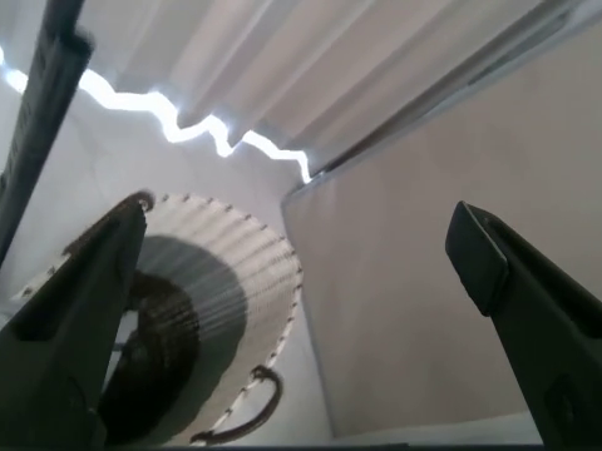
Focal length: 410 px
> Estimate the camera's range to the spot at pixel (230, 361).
72.3 cm.
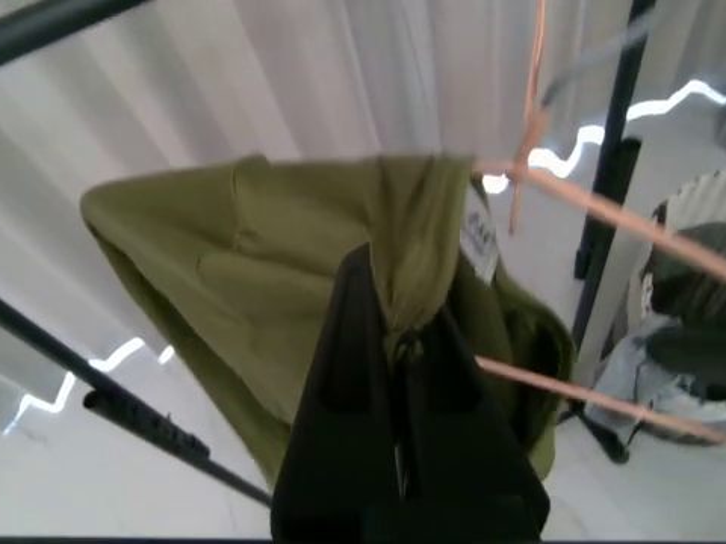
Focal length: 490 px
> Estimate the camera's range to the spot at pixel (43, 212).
107.5 cm.
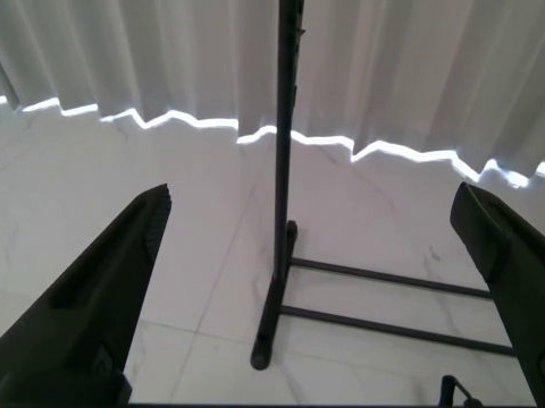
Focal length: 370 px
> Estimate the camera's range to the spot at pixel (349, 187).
119.0 cm.
